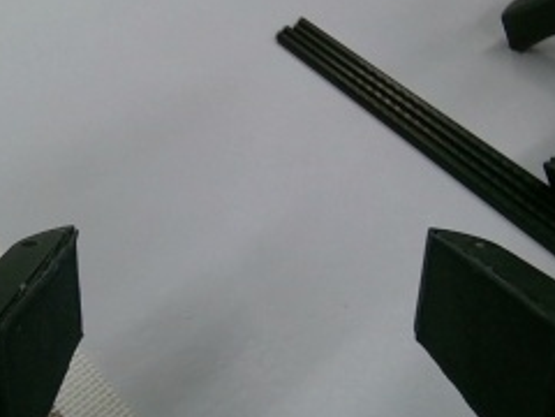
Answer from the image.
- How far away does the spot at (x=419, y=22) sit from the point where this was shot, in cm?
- 25.5 cm.
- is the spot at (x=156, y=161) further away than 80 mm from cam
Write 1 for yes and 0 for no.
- 1
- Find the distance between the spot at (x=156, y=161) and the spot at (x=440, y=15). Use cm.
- 16.4 cm.
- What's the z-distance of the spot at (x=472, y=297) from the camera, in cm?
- 8.9 cm.
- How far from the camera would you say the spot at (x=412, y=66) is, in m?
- 0.237 m.
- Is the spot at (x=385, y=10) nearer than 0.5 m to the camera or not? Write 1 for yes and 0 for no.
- 1
